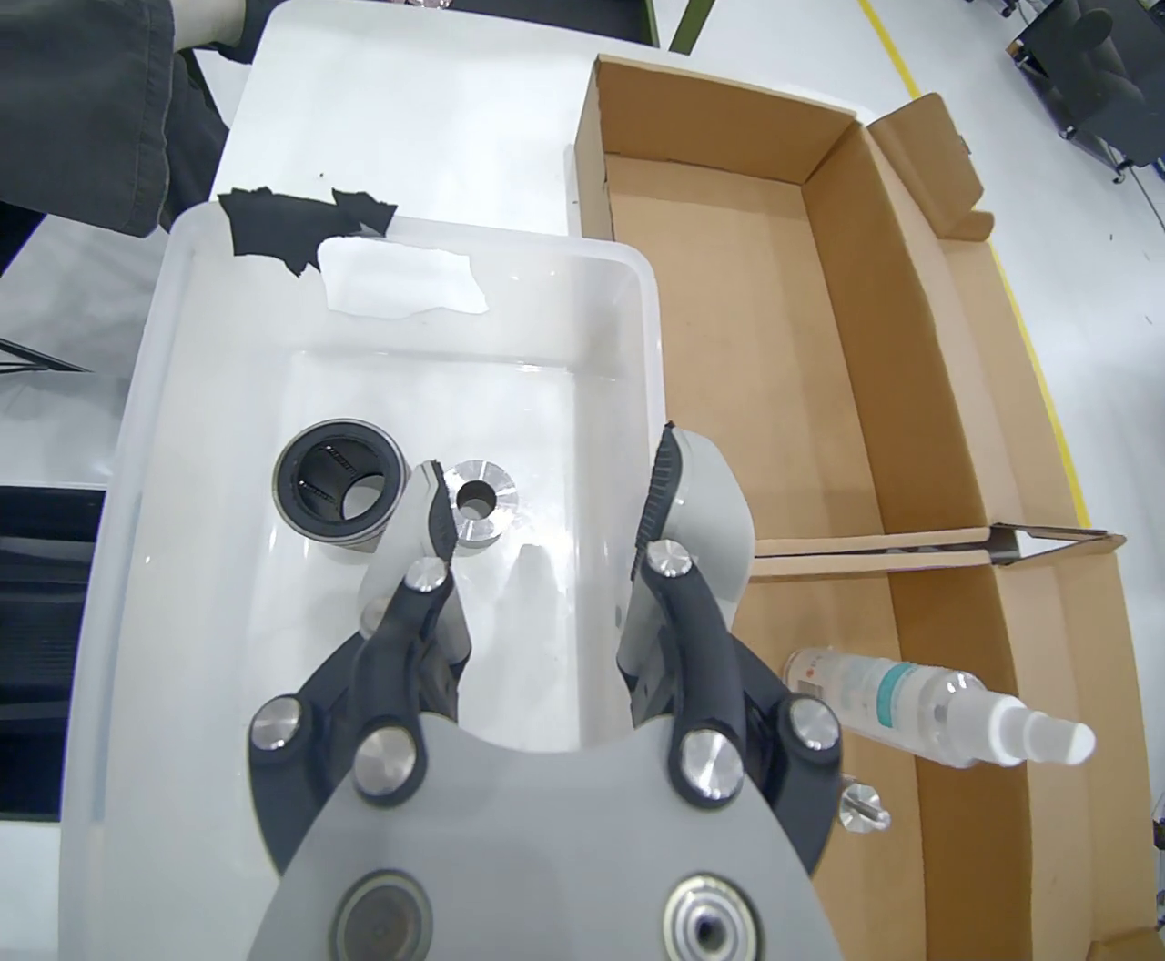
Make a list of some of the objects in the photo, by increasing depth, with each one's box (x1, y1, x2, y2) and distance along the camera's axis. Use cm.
- small metal part: [680, 729, 745, 801], 5.6 cm
- small metal part: [352, 726, 418, 799], 5.6 cm
- small metal part: [250, 695, 302, 752], 6.5 cm
- small metal part: [789, 697, 841, 751], 6.7 cm
- clear spray bottle: [785, 649, 1096, 768], 16.8 cm
- black cylindrical bearing: [273, 420, 409, 546], 19.0 cm
- small metal part: [838, 775, 892, 834], 20.0 cm
- small metal part: [444, 460, 519, 547], 21.6 cm
- white plastic bin: [60, 204, 664, 961], 27.6 cm
- cardboard box: [576, 58, 1155, 961], 33.7 cm

